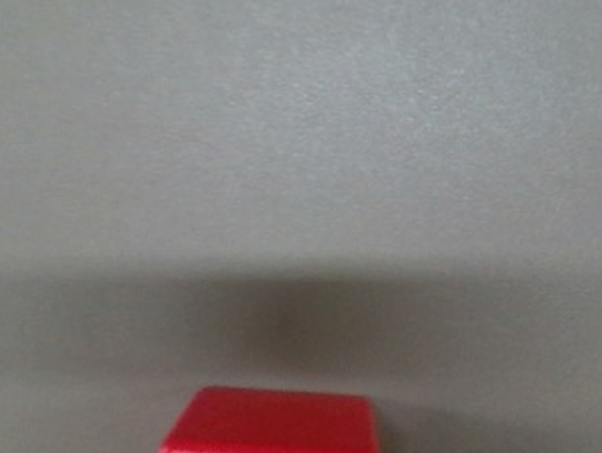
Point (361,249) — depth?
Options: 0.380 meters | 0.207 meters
0.207 meters

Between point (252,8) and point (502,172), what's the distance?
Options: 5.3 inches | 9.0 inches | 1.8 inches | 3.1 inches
3.1 inches

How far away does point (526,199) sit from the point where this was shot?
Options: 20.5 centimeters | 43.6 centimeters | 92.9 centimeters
20.5 centimeters

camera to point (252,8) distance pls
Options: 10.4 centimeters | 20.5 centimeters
20.5 centimeters

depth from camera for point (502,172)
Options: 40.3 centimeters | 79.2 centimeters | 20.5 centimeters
20.5 centimeters

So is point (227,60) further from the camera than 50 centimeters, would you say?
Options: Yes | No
No

